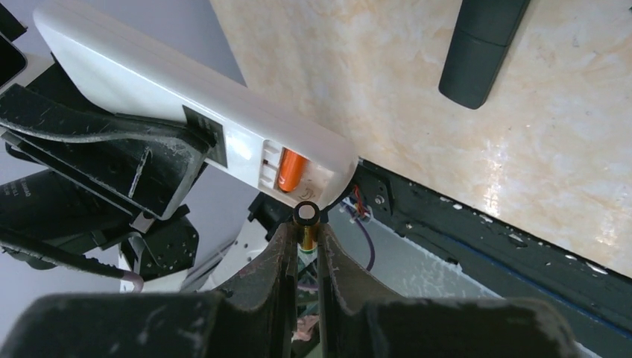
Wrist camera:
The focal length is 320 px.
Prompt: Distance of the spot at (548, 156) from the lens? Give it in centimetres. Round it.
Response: It's about 24 centimetres away.

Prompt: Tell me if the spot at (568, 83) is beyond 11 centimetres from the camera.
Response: Yes.

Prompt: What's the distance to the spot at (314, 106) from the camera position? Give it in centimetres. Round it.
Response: Somewhere near 47 centimetres.

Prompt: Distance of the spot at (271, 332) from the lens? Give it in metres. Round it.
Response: Maybe 0.05 metres.

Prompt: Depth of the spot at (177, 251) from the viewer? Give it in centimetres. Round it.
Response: It's about 31 centimetres away.

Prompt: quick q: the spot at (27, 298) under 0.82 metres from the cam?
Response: Yes.

